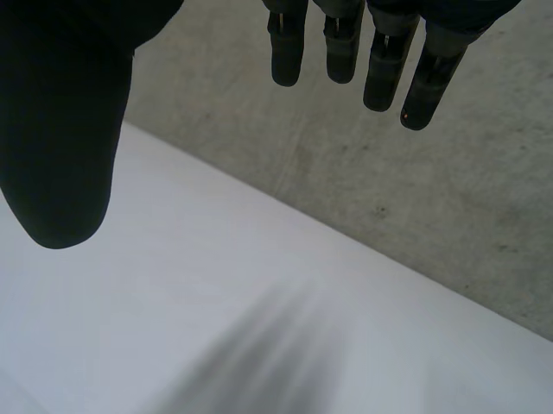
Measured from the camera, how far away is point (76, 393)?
206 mm

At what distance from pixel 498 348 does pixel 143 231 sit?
1.611 feet

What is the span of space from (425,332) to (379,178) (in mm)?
291

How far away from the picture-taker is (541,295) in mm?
551

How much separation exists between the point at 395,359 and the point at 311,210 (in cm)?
37.7

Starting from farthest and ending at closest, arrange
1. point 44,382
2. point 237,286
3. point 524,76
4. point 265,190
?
1. point 265,190
2. point 524,76
3. point 237,286
4. point 44,382

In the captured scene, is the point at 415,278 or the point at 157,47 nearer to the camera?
the point at 415,278

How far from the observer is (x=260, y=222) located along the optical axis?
1.834ft

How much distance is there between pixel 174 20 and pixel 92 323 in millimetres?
701

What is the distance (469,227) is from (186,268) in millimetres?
479

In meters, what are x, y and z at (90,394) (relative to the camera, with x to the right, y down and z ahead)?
(-0.113, 0.118, 0.208)

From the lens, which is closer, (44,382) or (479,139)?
(44,382)

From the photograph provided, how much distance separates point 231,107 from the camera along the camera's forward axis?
72.4 centimetres

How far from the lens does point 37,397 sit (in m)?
0.197

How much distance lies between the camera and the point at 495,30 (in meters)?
0.516

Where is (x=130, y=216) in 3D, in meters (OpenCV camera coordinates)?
(-0.177, 0.016, 0.421)

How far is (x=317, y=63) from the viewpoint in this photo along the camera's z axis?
0.635 metres

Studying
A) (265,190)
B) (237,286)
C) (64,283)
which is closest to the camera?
(64,283)

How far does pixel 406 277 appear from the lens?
0.581m

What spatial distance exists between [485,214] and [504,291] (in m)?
0.136

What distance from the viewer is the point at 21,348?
8.67 inches

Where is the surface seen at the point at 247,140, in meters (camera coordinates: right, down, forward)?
(-0.055, -0.136, 0.721)

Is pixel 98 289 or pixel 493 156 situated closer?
pixel 98 289
